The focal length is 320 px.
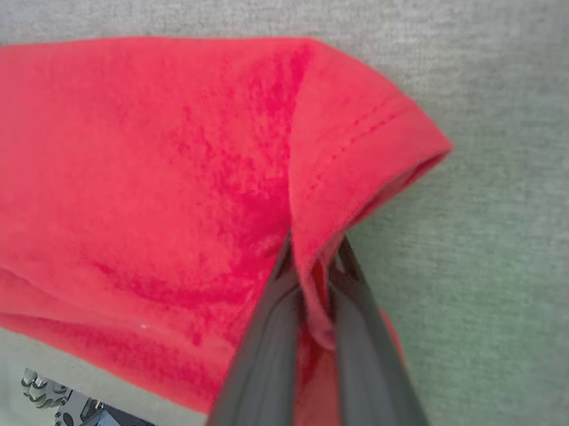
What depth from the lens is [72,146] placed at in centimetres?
12.9

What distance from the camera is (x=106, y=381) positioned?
0.18 m

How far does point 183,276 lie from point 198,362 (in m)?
0.04

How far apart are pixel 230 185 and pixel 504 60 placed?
3.35 inches

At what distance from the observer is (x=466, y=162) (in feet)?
0.28

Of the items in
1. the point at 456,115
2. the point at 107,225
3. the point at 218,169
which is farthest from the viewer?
the point at 107,225

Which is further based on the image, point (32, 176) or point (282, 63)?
point (32, 176)

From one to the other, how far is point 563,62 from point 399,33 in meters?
0.04

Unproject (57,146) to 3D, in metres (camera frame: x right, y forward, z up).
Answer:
(-0.089, 0.132, 0.027)

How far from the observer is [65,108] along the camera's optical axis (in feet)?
0.41

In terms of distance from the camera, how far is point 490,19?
7.6 centimetres

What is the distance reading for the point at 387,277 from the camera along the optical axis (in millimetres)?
99

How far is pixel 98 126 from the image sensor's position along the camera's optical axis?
0.12 metres

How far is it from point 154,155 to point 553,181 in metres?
0.12

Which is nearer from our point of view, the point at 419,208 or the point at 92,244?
the point at 419,208

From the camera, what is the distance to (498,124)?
0.261ft

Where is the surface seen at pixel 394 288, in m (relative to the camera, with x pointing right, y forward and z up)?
(0.035, 0.099, -0.024)

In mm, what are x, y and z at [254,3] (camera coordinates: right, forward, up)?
(-9, 98, 64)

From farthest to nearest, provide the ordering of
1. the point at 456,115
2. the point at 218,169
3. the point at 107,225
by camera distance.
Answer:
1. the point at 107,225
2. the point at 218,169
3. the point at 456,115

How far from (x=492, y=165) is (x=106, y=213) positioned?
134mm

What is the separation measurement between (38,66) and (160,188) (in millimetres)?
68

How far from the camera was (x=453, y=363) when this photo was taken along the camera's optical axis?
0.10 m

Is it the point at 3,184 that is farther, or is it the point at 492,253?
the point at 3,184
